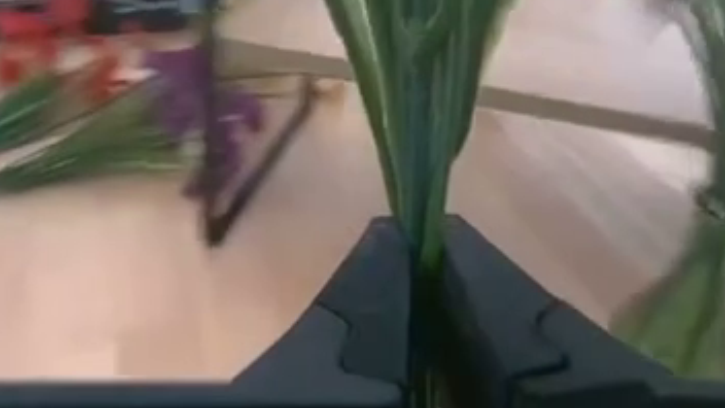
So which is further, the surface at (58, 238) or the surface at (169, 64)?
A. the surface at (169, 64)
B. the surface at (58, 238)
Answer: A
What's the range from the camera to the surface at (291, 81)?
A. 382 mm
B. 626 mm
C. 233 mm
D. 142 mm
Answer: B
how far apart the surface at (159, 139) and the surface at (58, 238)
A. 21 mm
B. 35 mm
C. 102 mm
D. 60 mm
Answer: C
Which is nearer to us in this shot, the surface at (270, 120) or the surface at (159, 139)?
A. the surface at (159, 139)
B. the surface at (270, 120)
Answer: A
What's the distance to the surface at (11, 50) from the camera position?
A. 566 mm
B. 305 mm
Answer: A
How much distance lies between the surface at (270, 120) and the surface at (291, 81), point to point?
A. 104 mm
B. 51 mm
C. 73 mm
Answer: C
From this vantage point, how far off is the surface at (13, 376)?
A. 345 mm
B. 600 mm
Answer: A
